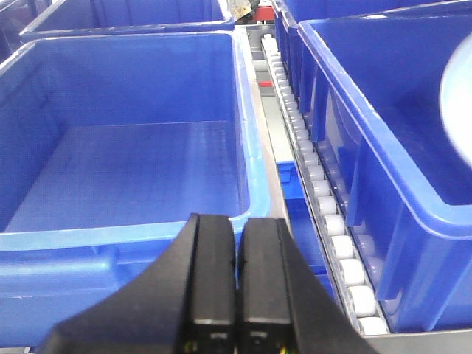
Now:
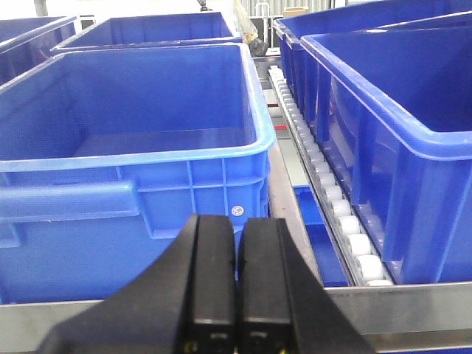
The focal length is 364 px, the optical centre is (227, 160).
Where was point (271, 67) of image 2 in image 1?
[265, 36]
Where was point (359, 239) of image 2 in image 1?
[352, 264]
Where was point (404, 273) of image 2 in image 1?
[398, 316]
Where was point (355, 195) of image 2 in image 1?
[350, 216]
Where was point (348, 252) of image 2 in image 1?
[340, 279]
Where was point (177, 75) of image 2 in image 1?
[162, 66]
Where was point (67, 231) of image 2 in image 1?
[42, 298]
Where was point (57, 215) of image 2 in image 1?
[28, 289]
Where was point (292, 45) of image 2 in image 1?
[289, 29]
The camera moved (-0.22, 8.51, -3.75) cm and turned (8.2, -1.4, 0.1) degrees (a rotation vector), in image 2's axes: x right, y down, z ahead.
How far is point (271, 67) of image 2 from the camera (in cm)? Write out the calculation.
In image 1: (265, 36)
Lens distortion: small
Without the rotation = (265, 36) rotated by (-8.2, 1.4, -0.1) degrees = (272, 91)
Disparity in y = 91 − 67 = 24 px
Pixels from centre = 91 − 160 = -69 px
Depth = (focal length × move down − pixels from centre × move ahead) ÷ disparity = (364 × 8.51 − (-69) × (-3.75)) ÷ 24 = (3097.64 − 258.75) ÷ 24 = 2838.89 ÷ 24 = 118.3 cm
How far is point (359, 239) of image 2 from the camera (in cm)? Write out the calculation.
In image 1: (352, 264)
Lens distortion: small
Without the rotation = (352, 264) rotated by (-8.2, 1.4, -0.1) degrees = (369, 324)
Disparity in y = 324 − 239 = 85 px
Pixels from centre = 324 − 160 = 164 px
Depth = (focal length × move down − pixels from centre × move ahead) ÷ disparity = (364 × 8.51 − 164 × (-3.75)) ÷ 85 = (3097.64 − (-615)) ÷ 85 = 3712.64 ÷ 85 = 43.7 cm
